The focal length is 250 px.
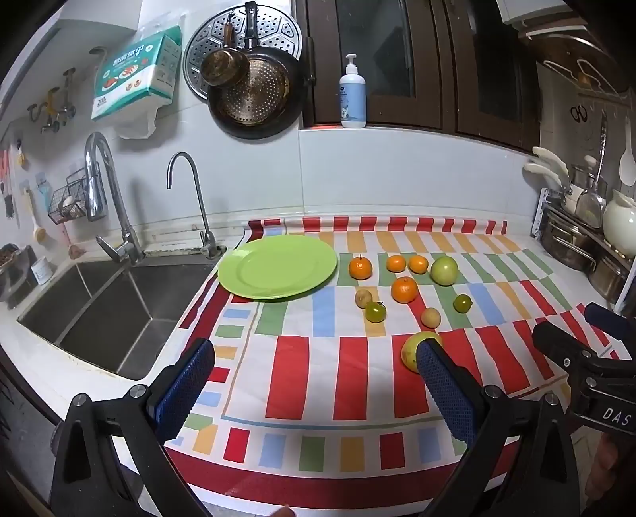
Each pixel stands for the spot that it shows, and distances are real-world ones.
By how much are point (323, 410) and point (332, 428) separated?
0.02 meters

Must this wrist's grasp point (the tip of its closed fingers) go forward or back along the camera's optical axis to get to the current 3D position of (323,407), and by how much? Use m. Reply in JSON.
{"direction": "forward", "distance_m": 0.094}

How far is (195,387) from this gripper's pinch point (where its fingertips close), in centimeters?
7.0

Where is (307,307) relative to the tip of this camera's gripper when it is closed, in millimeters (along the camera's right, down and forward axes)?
(-11, 20, 230)

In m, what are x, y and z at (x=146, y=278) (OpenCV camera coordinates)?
(-0.470, 0.023, 0.561)

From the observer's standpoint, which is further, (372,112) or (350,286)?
(372,112)

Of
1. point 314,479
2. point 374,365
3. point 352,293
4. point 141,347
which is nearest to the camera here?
point 314,479

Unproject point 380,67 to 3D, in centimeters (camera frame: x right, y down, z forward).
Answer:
(16.5, -51.2, 44.3)

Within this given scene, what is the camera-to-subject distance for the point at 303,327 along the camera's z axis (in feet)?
1.07

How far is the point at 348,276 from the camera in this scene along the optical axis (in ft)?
1.39

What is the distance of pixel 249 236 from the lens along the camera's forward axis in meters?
0.60

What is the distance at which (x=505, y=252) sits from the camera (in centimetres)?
46.9

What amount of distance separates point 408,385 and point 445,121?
24.77 inches

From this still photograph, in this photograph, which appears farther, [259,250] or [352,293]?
[259,250]

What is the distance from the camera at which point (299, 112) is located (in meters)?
0.45

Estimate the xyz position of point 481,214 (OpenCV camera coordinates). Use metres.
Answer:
(0.460, -0.153, 0.551)

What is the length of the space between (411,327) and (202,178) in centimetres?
57.7

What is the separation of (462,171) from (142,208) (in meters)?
0.91

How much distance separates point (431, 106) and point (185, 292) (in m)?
0.79

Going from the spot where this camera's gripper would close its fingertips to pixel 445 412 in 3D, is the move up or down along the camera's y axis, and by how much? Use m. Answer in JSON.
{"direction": "down", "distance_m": 0.018}

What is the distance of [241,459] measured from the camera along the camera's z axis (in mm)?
172

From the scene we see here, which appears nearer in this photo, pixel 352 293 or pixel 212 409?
pixel 212 409

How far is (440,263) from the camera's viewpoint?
37.1 cm

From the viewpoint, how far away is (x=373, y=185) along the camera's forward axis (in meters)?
0.55

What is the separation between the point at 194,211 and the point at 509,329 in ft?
2.45

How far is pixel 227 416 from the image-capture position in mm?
212

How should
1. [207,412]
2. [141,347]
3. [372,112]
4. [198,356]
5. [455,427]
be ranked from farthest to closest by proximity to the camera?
[141,347] → [372,112] → [207,412] → [198,356] → [455,427]
